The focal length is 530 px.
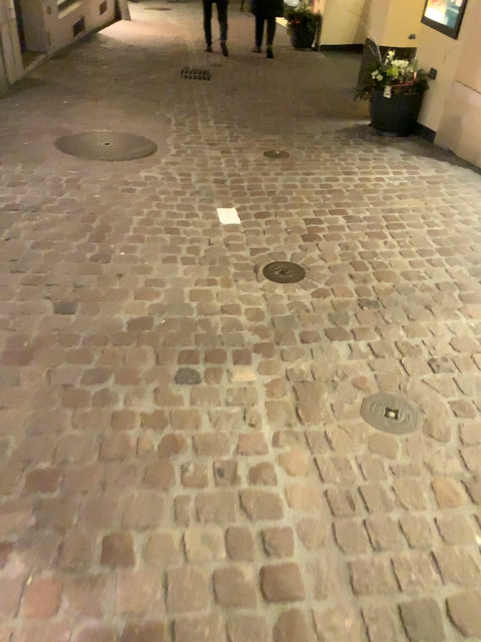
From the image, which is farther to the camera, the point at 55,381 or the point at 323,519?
the point at 55,381

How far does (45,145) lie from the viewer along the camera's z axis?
3.79 metres

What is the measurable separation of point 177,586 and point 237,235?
6.22 ft

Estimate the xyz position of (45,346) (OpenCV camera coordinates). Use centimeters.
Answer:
(-71, 12, 193)

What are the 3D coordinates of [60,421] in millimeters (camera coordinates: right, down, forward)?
(-551, 329, 1627)

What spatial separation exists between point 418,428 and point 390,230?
1500mm

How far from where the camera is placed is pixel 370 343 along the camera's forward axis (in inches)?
81.2

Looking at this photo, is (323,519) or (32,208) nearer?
(323,519)

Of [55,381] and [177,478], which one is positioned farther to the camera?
[55,381]

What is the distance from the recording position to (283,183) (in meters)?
3.48

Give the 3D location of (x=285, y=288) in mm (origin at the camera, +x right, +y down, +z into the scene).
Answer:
(208, -116, 2389)

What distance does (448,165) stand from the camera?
156 inches

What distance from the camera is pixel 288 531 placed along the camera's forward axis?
1367mm

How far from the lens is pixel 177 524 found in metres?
1.36

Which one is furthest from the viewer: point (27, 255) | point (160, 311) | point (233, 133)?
point (233, 133)

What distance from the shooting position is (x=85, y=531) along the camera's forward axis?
1325mm

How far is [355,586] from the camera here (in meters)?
1.26

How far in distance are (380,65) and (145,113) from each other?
6.82 feet

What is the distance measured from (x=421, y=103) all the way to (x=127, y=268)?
331cm

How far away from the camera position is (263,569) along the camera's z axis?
4.20 feet

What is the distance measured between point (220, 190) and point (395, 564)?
98.5 inches

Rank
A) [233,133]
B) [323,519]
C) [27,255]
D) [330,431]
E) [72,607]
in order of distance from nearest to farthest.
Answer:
[72,607] < [323,519] < [330,431] < [27,255] < [233,133]

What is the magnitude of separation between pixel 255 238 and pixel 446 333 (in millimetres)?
1104
